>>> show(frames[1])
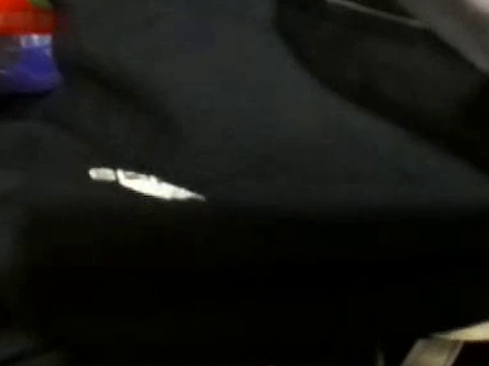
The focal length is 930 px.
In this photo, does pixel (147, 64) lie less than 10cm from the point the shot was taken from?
Nope.
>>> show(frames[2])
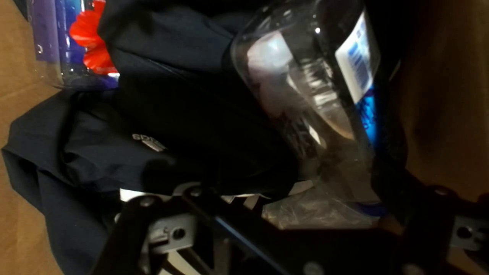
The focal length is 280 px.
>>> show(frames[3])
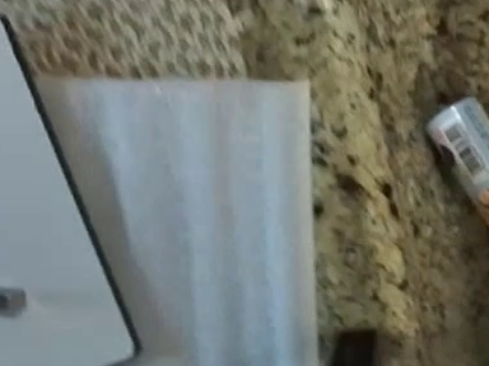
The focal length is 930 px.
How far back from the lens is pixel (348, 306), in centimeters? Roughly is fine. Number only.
49
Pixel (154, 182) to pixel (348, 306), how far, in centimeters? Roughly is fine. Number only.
13
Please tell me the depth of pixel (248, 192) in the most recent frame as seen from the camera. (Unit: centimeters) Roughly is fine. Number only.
51
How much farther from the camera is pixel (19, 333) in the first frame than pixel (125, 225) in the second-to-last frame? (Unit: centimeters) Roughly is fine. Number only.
15
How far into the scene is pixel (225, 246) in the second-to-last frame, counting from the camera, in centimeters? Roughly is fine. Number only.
9
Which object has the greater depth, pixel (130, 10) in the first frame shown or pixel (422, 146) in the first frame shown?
pixel (130, 10) in the first frame shown
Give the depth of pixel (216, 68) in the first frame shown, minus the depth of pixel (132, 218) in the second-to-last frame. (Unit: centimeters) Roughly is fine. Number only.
12
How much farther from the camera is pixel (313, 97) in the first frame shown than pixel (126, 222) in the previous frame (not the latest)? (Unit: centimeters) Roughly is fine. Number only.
11
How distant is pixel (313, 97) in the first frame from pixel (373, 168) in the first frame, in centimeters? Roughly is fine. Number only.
2
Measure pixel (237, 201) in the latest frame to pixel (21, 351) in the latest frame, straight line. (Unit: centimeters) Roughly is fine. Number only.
18
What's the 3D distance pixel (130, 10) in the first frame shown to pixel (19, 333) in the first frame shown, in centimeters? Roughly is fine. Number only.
8
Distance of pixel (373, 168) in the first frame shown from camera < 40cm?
Yep.
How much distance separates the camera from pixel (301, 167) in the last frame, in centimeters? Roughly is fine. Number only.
49
